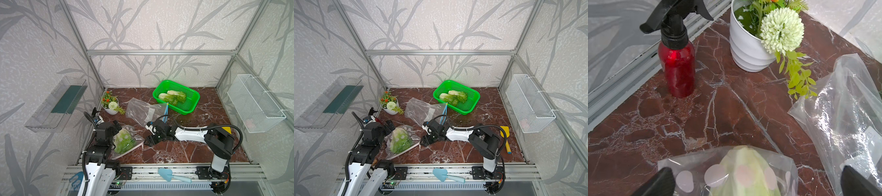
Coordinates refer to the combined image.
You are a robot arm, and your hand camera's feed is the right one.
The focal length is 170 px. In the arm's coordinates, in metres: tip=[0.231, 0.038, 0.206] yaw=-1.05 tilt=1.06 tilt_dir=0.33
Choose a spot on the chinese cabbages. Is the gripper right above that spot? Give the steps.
Chinese cabbages: pixel (744, 180)
Where the gripper would land: (723, 184)
Error right in the image: about 0.023 m
Error up in the image: about 0.004 m
Image right, in the arm's axes = (cos(yaw), sin(yaw)) = (cos(-1.05), sin(-1.05)) = (0.498, -0.867)
Image up, in the arm's axes = (-sin(yaw), cos(yaw)) = (0.867, 0.498)
Move = error right * image right + error up * image up = 0.023 * (0.498, -0.867) + 0.004 * (0.867, 0.498) = (0.015, -0.018) m
New position = tip + move = (0.231, 0.038) + (0.015, -0.018) = (0.246, 0.020) m
Length of the move = sqrt(0.015^2 + (-0.018)^2) = 0.023 m
Lined up (within 0.02 m)? 0.023 >= 0.02, so no
